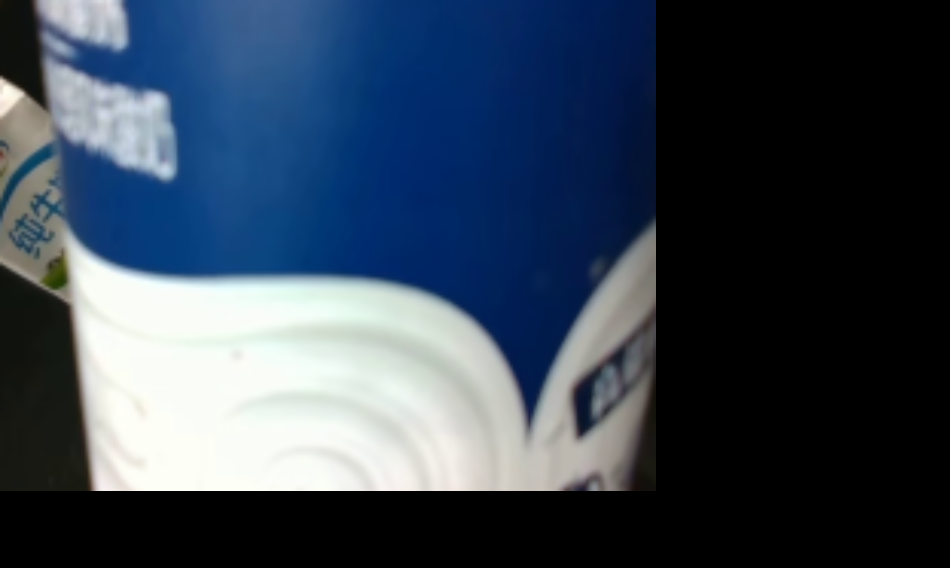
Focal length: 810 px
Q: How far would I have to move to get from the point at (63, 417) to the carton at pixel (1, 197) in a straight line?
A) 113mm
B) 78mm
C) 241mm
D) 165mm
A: A
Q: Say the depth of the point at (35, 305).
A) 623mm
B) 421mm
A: B
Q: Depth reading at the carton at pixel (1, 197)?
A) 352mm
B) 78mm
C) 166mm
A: A
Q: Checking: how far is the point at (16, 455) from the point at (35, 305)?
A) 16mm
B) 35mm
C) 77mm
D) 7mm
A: C
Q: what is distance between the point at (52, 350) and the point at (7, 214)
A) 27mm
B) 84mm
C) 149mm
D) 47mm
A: B
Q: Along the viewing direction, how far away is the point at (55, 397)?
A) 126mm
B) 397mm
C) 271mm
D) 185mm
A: B
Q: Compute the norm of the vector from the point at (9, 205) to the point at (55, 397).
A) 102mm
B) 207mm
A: A
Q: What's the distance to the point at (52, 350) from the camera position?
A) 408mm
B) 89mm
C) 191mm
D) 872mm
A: A
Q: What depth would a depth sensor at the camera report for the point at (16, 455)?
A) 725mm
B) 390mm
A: B
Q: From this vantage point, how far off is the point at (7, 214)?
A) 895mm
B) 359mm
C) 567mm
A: B
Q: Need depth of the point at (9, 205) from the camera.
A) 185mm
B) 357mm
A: B
